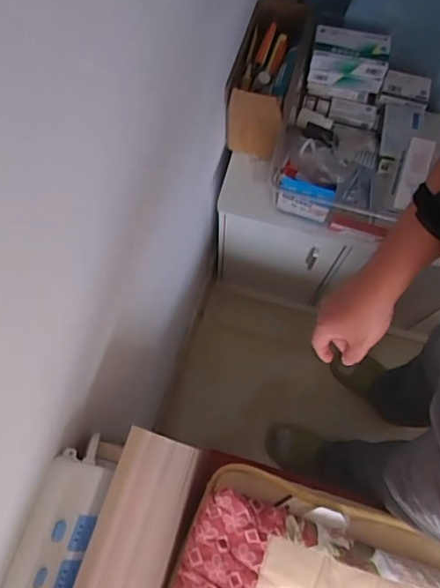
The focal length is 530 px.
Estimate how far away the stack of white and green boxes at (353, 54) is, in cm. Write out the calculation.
Edges: (311, 53), (388, 66)
Physical size: about 15.0 cm
Apparent size = sqrt((388 - 311)^2 + (66 - 53)^2) = 78 px
Depth = focal length * physical size / apparent size = 530 * 15.0 / 78 = 101.9 cm
